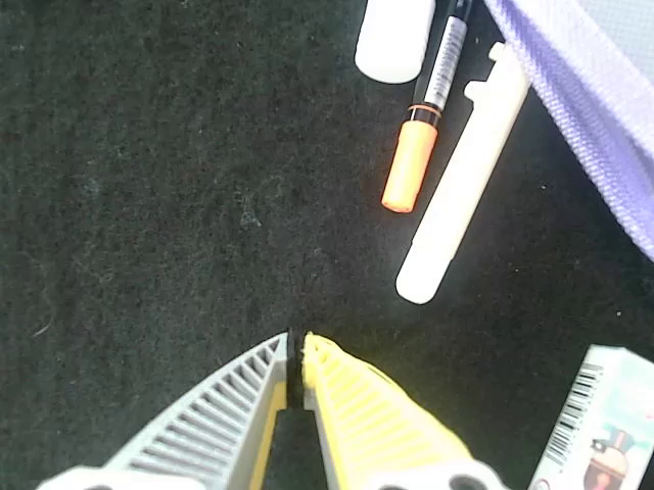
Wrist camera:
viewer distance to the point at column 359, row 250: 14.7 centimeters
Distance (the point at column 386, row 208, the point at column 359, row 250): 1.6 centimeters
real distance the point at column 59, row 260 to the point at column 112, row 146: 4.0 centimeters
